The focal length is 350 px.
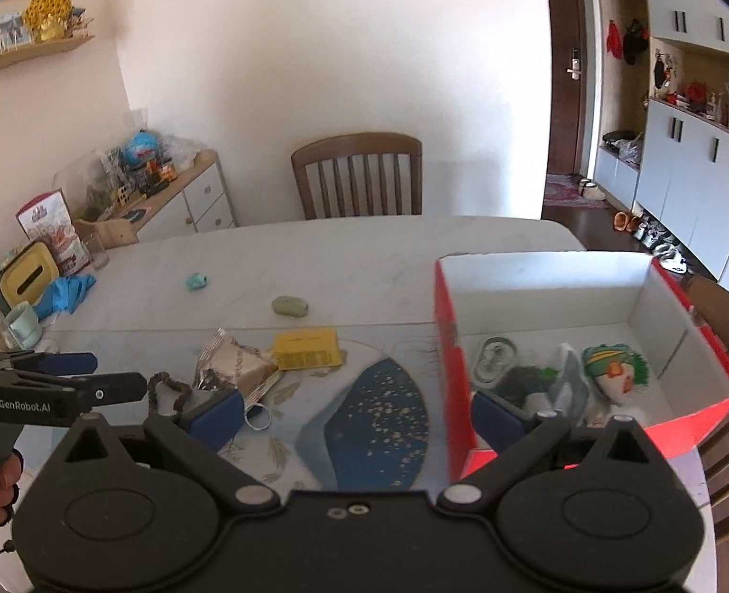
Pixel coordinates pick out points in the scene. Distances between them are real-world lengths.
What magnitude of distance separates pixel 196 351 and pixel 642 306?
585 mm

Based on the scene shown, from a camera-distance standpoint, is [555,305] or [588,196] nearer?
[555,305]

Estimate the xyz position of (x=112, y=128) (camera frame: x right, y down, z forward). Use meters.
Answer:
(-0.956, -0.655, 0.982)

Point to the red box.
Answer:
(455,367)

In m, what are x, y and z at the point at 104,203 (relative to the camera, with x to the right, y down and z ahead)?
(-0.818, -0.303, 0.868)

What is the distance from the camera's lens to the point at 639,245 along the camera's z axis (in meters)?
1.85

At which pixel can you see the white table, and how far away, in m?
(367, 253), 0.569 m

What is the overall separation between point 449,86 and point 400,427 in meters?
1.16

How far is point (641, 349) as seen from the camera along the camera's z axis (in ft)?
1.12

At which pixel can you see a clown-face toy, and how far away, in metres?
(614,371), 0.279 metres

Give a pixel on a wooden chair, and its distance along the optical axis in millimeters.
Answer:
[358, 176], 1231 millimeters

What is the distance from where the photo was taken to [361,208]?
4.261 feet

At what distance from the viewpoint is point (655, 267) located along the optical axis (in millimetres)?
309

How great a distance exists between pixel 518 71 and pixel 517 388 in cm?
118.6

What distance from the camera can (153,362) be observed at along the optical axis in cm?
42.3

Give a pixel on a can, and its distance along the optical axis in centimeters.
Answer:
[495, 359], 35.2 centimeters

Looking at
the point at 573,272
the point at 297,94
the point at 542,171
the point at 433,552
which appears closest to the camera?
the point at 433,552

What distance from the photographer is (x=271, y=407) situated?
1.165 ft

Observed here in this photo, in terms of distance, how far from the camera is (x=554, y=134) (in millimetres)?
2481

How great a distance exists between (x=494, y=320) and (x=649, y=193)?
2.40m

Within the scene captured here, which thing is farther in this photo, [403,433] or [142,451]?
[403,433]

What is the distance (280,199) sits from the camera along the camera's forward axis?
53.01 inches
